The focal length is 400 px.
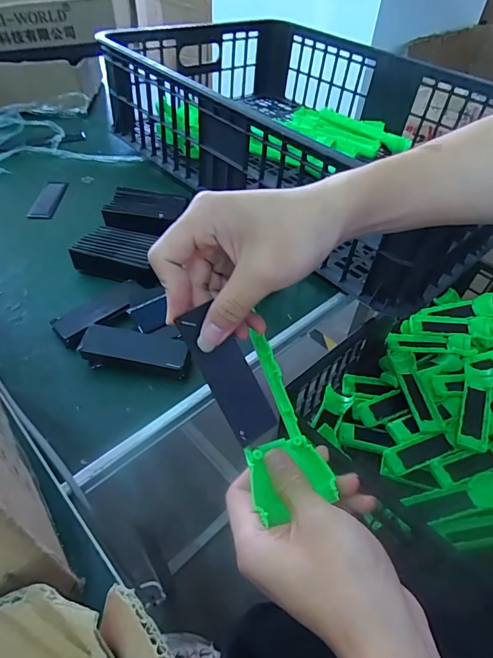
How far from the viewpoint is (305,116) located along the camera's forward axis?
0.757 meters

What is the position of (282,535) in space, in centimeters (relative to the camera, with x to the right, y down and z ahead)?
(2.0, 11.6, 22.6)

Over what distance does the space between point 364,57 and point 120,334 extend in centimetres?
67.2

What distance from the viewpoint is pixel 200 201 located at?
0.750 ft

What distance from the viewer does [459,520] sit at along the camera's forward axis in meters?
0.592

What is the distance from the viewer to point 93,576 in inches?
8.85

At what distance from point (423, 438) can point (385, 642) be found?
21.14 inches

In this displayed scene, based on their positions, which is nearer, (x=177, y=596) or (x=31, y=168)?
(x=31, y=168)

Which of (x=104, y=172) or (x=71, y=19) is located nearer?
(x=104, y=172)

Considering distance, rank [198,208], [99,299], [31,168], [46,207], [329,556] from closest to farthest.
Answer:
[329,556] < [198,208] < [99,299] < [46,207] < [31,168]

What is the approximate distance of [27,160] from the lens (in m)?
0.619

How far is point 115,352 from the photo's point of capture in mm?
349

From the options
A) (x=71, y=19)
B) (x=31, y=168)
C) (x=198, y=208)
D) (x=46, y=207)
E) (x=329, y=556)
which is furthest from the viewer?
(x=71, y=19)

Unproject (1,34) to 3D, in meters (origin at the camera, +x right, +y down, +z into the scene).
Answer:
(-0.417, -0.500, 0.684)

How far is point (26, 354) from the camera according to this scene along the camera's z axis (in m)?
0.364

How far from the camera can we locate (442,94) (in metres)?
0.641

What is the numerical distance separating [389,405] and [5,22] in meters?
0.927

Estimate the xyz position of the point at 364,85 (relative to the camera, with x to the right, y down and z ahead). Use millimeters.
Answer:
(216, -444, 735)

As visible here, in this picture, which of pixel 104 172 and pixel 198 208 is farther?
pixel 104 172

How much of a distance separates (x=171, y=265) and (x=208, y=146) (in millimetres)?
347

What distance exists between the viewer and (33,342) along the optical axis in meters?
0.376

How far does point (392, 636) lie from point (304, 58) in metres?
0.908

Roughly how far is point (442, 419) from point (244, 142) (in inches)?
21.71
